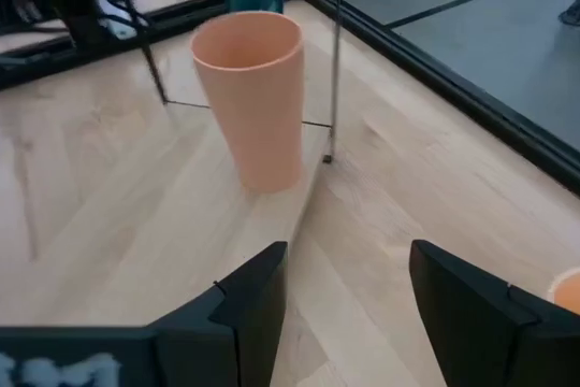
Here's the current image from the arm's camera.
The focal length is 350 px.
- claw alignment to the orange cup seen at (247,46) (inches; positive means right and up): [-2, 3]
- depth to the orange cup seen at (247,46) (inches): 10
